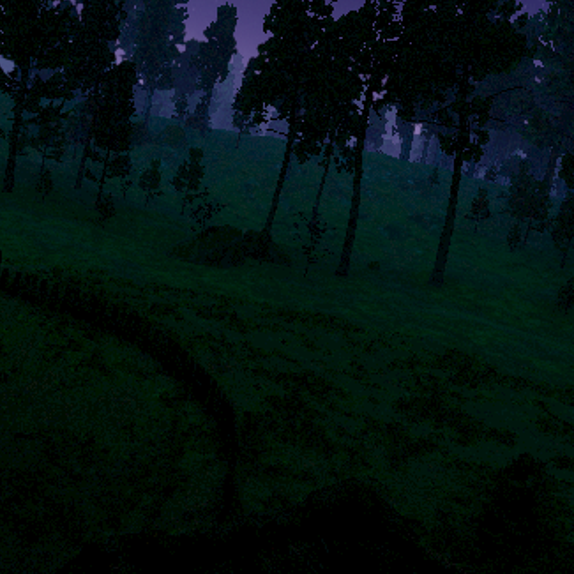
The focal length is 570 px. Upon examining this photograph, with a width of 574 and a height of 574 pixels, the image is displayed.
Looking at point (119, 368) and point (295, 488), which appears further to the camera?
point (119, 368)

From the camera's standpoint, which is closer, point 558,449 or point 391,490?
point 391,490

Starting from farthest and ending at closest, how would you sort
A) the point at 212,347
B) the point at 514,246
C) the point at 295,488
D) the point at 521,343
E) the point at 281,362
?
the point at 514,246 → the point at 521,343 → the point at 281,362 → the point at 212,347 → the point at 295,488

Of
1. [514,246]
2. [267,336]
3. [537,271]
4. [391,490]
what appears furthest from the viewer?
[514,246]

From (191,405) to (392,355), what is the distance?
15816mm

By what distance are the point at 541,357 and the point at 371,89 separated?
26.9 m

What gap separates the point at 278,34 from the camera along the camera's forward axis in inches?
2106

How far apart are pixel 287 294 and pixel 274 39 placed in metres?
28.9

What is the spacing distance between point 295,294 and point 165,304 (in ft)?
54.3

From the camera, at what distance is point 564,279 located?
6838 centimetres

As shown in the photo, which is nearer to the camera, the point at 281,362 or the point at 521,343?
the point at 281,362

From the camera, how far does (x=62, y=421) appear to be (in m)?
20.6

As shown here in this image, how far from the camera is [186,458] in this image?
1909cm

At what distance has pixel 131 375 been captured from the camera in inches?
900

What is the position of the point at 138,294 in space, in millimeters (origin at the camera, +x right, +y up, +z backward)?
(-8093, -373, -30194)

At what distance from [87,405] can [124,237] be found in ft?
116

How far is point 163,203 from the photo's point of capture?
7408cm

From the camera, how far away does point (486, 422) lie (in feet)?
92.9

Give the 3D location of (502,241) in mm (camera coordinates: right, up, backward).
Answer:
(28662, 6502, -79827)

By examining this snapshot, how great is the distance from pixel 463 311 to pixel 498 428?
25377 millimetres

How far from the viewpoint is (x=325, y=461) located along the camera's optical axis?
2024 centimetres

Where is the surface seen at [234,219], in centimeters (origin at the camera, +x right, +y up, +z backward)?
(-722, 904, -7488)

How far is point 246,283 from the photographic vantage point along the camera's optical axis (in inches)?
1758
